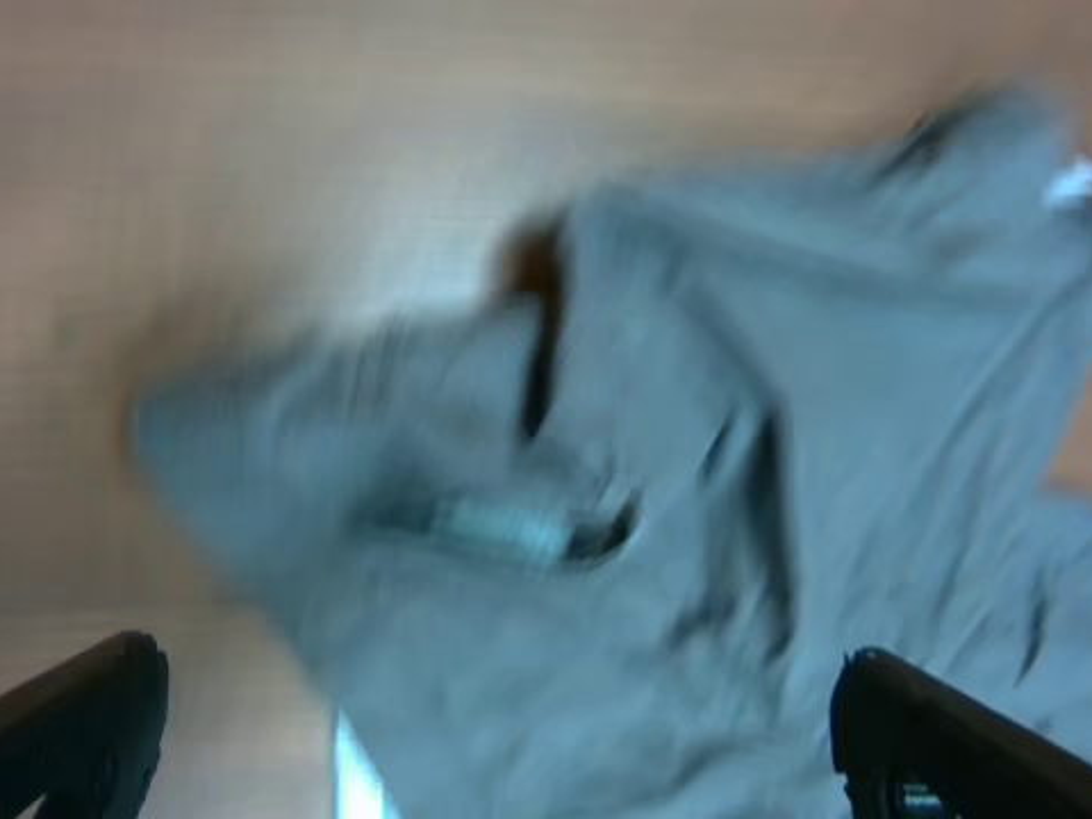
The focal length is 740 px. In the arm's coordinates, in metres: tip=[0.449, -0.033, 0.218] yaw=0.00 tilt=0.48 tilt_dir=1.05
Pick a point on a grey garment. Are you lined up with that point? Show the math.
Grey garment: at (845, 317)
Where the gripper would land: (370, 470)
Gap right in the picture ≈ 0.224 m
Gap up in the picture ≈ 0.069 m
Picture right, in the arm's axes = (cos(yaw), sin(yaw)) = (cos(0.00), sin(0.00)) = (1.000, 0.000)
Picture up, in the arm's axes = (-sin(yaw), cos(yaw)) = (0.000, 1.000)
Move = gap right * picture right + gap up * picture up = 0.224 * (1.000, 0.000) + 0.069 * (0.000, 1.000) = (0.224, 0.069) m
New position = tip + move = (0.449, -0.033) + (0.224, 0.069) = (0.673, 0.036) m
Length of the move = sqrt(0.224^2 + 0.069^2) = 0.234 m
Lined up (within 0.02 m)? 0.234 >= 0.02, so no
